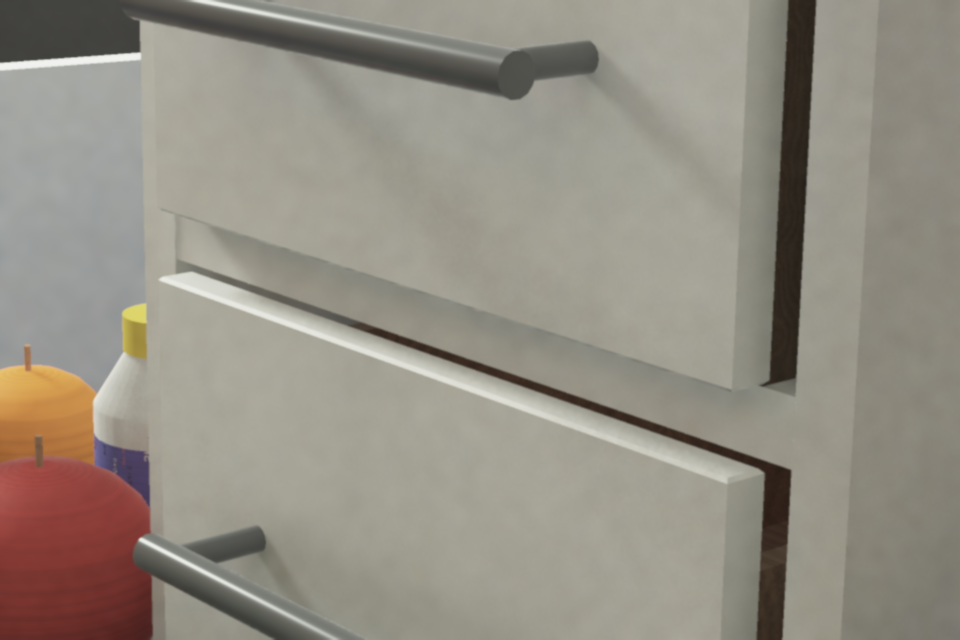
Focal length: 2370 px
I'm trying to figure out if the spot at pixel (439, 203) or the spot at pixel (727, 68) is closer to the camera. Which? the spot at pixel (727, 68)
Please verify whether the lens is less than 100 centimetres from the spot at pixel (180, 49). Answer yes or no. yes
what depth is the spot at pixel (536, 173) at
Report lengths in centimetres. about 55.9 centimetres
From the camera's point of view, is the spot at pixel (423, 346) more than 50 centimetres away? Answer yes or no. yes
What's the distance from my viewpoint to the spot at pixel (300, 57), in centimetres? about 62.3 centimetres
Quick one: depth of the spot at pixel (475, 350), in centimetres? about 60.6 centimetres
